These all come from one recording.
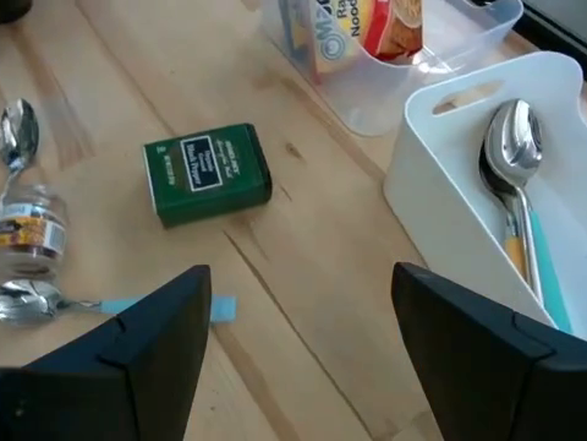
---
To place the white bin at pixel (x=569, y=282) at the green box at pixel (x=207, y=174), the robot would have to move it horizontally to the left in the image.
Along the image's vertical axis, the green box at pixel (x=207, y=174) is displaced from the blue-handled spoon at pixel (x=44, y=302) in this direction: up.
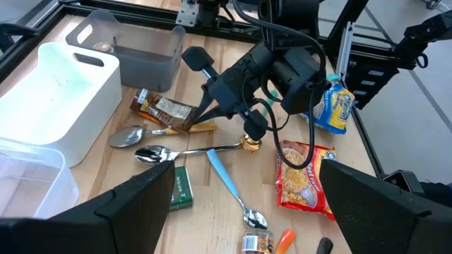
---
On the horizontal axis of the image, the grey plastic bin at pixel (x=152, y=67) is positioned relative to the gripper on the left.
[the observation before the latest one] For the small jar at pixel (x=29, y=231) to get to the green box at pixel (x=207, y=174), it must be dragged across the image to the right.
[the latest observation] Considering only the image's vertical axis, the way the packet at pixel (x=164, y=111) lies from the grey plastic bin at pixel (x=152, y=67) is down.
